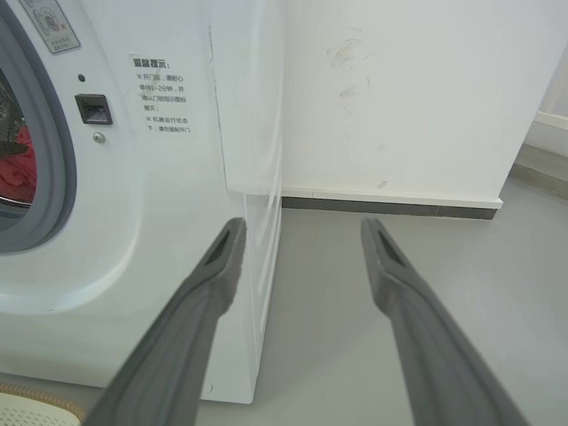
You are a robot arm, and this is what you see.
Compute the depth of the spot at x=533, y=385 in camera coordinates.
49 centimetres from the camera.
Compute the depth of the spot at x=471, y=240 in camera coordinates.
82 centimetres from the camera.
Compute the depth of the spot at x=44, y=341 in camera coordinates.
41 centimetres from the camera.
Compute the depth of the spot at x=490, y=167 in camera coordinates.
79 centimetres from the camera.
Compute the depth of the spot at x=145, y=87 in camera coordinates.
19 centimetres from the camera.
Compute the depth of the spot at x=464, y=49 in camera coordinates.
64 centimetres from the camera.
